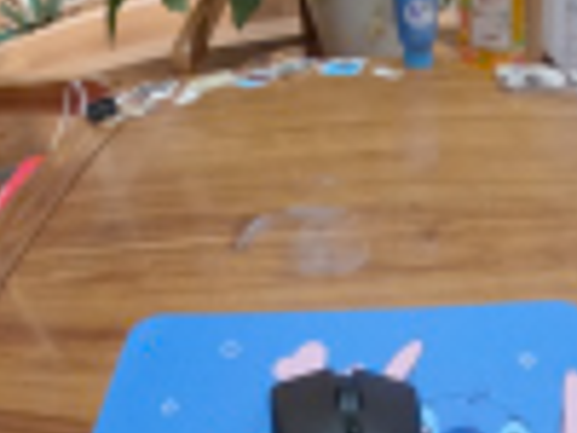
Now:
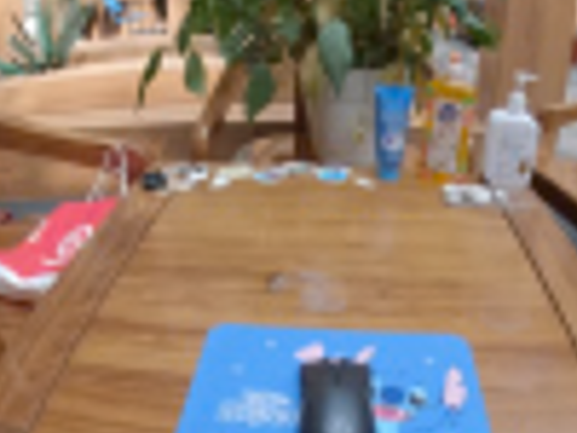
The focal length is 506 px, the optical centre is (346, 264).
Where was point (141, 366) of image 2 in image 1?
[27, 405]
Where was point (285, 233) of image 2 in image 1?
[271, 151]
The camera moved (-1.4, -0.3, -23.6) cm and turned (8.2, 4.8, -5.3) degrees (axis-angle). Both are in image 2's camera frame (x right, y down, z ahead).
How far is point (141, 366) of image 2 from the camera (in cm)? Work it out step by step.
Same point in image 1: (27, 405)
Lens distortion: too large to triangulate
Depth by eye ~ 44.4 cm
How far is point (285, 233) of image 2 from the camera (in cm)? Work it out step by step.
Same point in image 1: (271, 151)
Lens distortion: small
Without the rotation = (271, 151) rotated by (-8.2, -4.8, 5.3) degrees = (237, 216)
Parallax in x = 237 - 285 = -48 px
Pixels from centre = 237 - 346 = -109 px
Depth = (focal length * move right - pixels from centre * move ahead) / parallax = (506 * (-1.4) - (-109) * (-23.6)) / (-48) = (-708.4 - 2572.4) / (-48) = -3280.8 / (-48) = 68.4 cm
